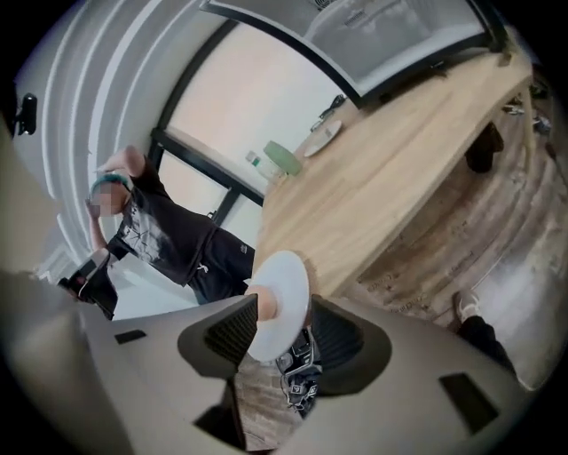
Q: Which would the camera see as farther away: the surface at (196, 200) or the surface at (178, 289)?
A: the surface at (178, 289)
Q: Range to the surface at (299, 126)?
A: 81.9 centimetres
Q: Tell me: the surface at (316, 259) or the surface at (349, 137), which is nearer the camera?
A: the surface at (316, 259)
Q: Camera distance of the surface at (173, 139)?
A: 74.8 centimetres
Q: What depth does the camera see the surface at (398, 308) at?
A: 50.2 centimetres
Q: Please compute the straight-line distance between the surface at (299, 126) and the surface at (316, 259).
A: 101.8 centimetres
